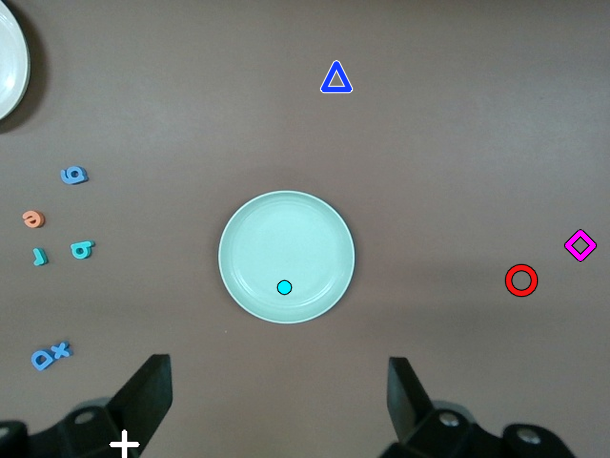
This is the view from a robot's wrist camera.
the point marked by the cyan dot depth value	0.566 metres
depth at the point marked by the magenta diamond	0.559 metres
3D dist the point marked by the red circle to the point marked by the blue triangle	0.417 metres
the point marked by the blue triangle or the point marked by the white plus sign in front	the point marked by the white plus sign
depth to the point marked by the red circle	0.567 metres
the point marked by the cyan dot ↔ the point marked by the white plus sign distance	0.476 metres
